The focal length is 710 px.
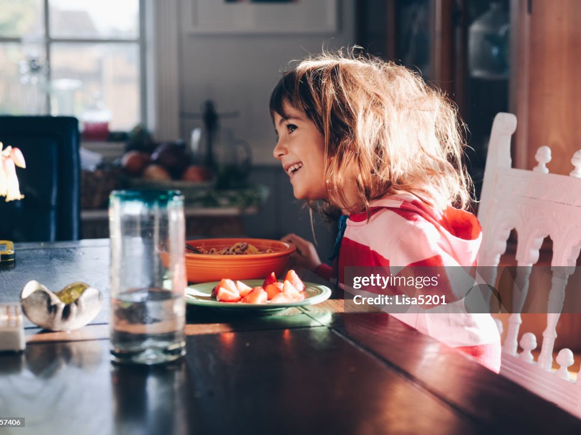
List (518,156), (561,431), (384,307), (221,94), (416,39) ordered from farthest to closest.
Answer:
(221,94), (416,39), (518,156), (384,307), (561,431)

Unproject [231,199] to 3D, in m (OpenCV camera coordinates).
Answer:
(-0.24, -0.07, 2.83)

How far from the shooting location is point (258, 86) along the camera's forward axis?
346 centimetres

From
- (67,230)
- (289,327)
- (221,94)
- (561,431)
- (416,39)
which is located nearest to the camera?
(561,431)

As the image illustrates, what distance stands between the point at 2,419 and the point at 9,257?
725 mm

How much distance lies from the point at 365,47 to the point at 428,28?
2.00ft

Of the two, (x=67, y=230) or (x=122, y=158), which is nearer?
(x=67, y=230)

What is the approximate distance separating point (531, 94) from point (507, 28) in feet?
0.88

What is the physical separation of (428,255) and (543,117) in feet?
5.05

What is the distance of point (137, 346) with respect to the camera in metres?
0.62

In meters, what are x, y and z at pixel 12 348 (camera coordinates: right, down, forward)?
(-0.26, 0.12, 0.66)

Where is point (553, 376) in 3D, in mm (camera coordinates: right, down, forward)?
(392, 238, 1059)

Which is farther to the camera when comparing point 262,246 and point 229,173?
point 229,173

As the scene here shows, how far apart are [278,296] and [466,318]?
34cm

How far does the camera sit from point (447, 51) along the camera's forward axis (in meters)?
2.61

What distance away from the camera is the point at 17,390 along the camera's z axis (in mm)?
562

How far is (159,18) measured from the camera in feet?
10.9

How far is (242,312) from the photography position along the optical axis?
81cm

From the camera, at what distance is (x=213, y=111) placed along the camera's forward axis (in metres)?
3.26

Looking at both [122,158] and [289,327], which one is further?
[122,158]

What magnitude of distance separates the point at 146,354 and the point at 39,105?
306 cm

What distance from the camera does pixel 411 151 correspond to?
4.21ft

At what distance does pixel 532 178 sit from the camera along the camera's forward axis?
1186 millimetres
